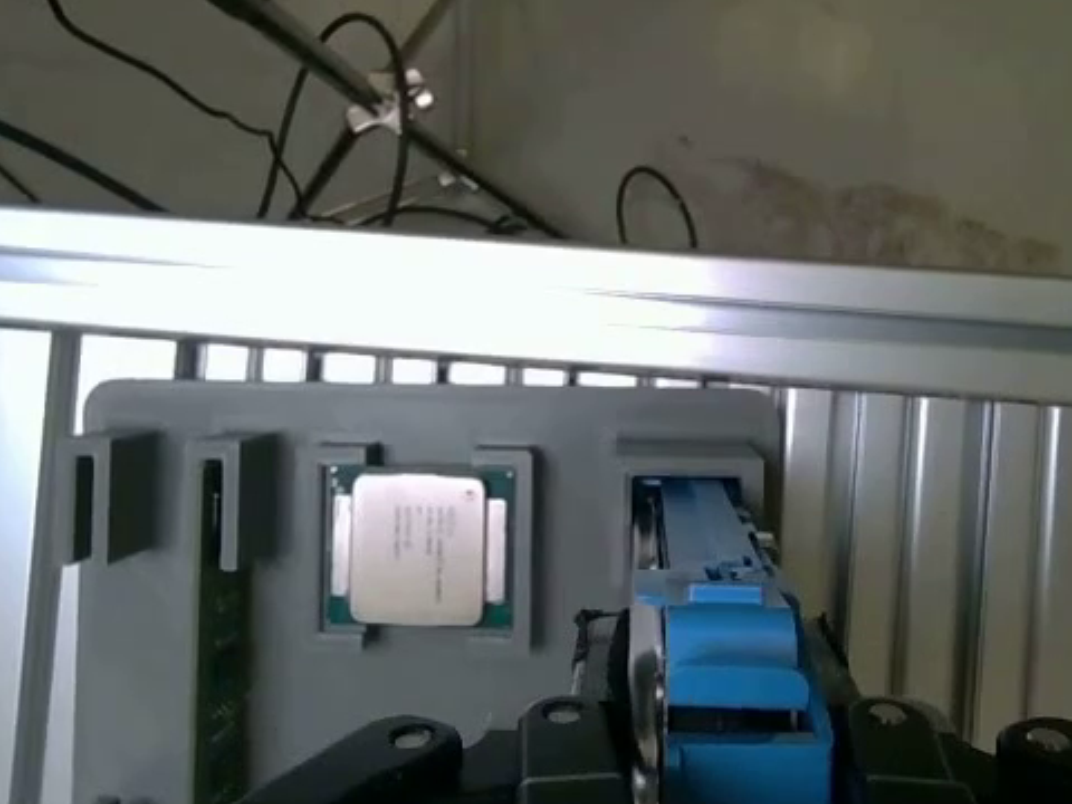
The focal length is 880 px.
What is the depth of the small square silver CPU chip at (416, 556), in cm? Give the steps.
Actual size ≈ 4.2 cm
Edges: (414, 625), (420, 475)
Size in pixels = sqrt((420 - 414)^2 + (625 - 475)^2) = 150 px
Depth = focal length * actual size / size in pixels = 880 * 4.2 / 150 = 24.6 cm
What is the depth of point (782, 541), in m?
0.264
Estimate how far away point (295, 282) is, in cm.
26.9
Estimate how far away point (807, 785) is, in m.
0.095
